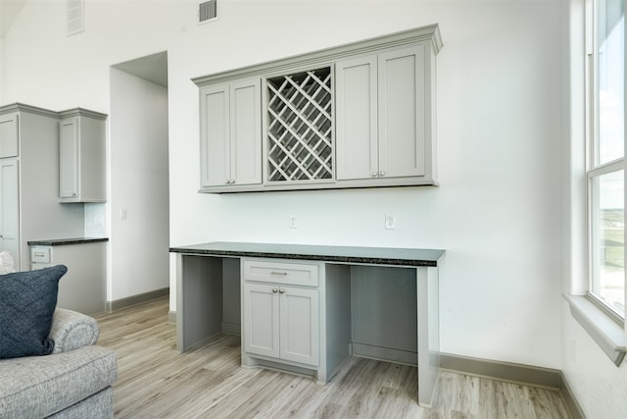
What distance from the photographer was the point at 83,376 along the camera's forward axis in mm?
1628

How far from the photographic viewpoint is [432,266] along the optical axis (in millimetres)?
2102

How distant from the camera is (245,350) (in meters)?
2.70

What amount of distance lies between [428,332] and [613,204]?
1.12 meters

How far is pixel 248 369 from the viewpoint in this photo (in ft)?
8.82

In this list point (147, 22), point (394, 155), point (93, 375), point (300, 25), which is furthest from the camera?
point (147, 22)

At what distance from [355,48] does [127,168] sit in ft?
10.6

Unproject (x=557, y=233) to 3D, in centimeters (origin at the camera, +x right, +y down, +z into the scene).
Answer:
(156, 15, 234)

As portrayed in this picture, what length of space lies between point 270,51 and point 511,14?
74.7 inches

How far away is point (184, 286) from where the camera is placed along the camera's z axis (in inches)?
120

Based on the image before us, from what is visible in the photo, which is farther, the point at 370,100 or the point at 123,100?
the point at 123,100

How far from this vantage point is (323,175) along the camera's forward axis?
278 centimetres

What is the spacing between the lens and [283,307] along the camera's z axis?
2.54 m

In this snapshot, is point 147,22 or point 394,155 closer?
point 394,155

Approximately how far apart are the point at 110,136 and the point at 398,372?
3922 millimetres

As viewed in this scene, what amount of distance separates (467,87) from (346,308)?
71.8 inches

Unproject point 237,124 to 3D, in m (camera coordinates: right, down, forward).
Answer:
(-0.62, -0.70, 3.00)

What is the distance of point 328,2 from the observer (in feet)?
9.87

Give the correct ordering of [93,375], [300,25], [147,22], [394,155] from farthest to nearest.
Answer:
[147,22], [300,25], [394,155], [93,375]

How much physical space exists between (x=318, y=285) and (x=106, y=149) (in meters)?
3.29

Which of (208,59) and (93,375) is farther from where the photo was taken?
(208,59)

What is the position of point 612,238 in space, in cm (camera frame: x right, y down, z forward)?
(141, 14, 173)

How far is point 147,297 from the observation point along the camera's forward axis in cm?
468
